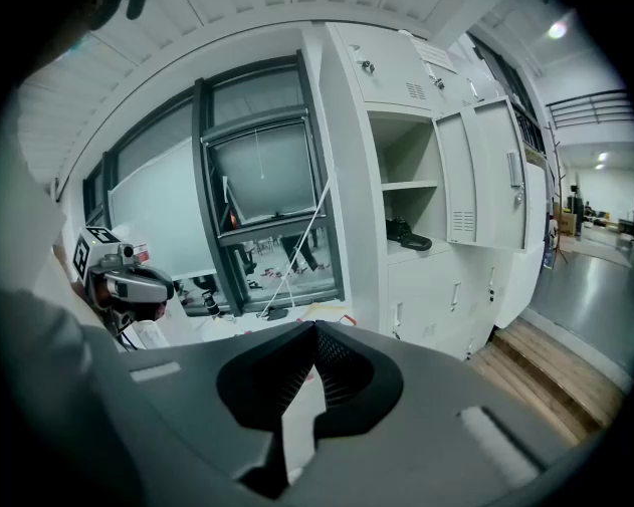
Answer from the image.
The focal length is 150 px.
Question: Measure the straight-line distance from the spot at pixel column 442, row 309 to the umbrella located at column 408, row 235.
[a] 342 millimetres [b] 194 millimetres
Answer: a

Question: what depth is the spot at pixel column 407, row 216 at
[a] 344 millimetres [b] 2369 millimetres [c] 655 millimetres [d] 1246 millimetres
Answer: c

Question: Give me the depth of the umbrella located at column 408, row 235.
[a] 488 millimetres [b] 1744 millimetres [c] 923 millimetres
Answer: a

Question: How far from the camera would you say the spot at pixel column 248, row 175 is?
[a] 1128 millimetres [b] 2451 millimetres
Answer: a

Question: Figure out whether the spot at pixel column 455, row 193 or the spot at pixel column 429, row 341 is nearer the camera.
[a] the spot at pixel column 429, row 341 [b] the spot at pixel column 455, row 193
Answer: b

